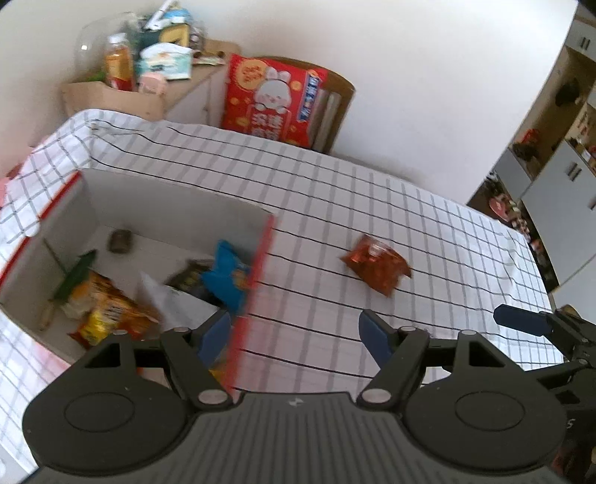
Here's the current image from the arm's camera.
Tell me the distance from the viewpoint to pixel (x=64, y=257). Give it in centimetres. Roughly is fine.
Approximately 28 centimetres

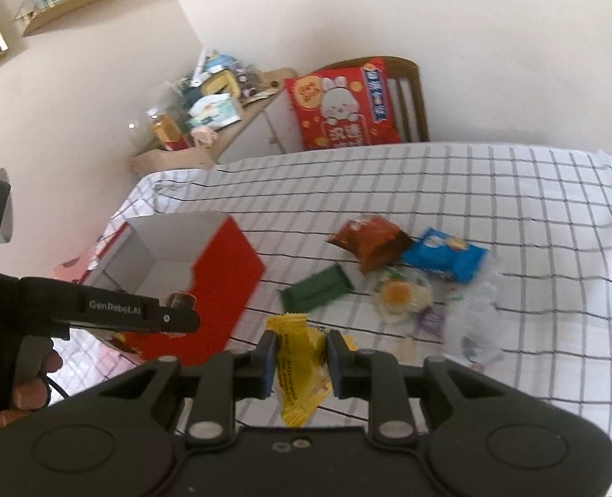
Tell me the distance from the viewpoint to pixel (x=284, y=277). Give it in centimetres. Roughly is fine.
Approximately 44 centimetres

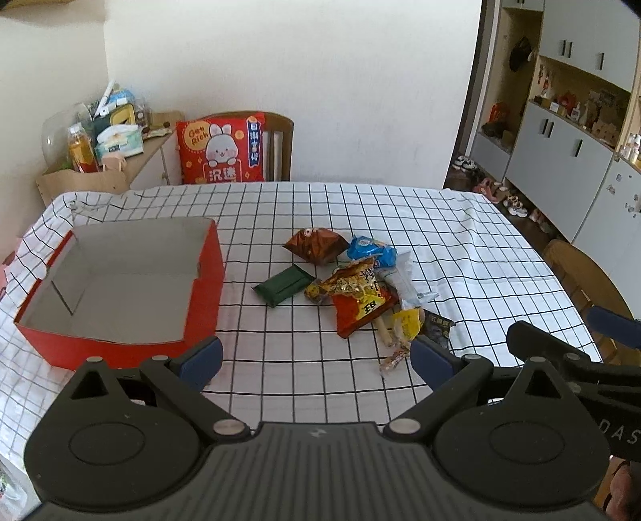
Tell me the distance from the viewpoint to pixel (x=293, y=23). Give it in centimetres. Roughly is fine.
Approximately 87 centimetres

